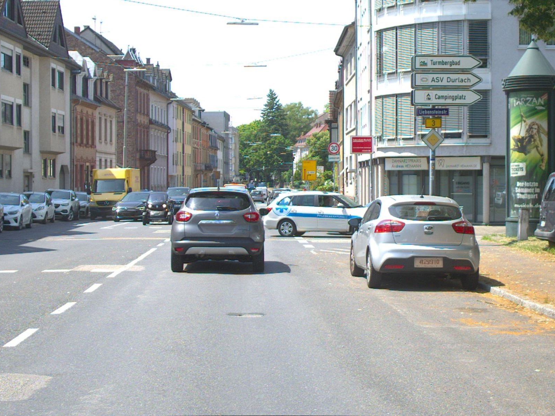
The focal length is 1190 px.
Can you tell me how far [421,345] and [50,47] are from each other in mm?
59571

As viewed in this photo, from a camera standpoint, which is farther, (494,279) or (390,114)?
(390,114)

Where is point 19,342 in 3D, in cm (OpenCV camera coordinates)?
(-257, 134, 1184)

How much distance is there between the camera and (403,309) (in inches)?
612

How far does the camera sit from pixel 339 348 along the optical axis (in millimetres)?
11472

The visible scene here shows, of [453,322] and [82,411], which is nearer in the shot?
[82,411]

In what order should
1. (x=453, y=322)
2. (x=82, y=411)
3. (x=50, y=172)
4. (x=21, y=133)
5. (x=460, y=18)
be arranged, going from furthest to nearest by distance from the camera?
(x=50, y=172)
(x=21, y=133)
(x=460, y=18)
(x=453, y=322)
(x=82, y=411)

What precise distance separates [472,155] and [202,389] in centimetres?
3970

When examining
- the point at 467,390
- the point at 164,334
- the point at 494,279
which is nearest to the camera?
the point at 467,390

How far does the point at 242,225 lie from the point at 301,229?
17999 millimetres

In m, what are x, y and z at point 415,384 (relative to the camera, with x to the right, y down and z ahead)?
(1.11, 1.41, 9.55)

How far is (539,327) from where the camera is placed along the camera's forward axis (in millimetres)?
13588

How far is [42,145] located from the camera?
7020cm

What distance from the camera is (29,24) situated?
64.9 metres

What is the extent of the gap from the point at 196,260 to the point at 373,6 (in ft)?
129

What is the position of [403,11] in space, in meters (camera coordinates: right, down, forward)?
(5.24, -8.10, 49.50)

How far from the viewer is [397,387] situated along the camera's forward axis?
935cm

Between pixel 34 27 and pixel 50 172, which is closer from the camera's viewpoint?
pixel 34 27

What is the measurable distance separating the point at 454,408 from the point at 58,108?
65.8 metres

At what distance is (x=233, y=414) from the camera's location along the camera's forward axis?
8.25m

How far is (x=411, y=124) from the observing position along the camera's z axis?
48.9 meters

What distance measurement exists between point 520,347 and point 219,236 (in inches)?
394

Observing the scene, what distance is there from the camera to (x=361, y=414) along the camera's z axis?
26.7 feet
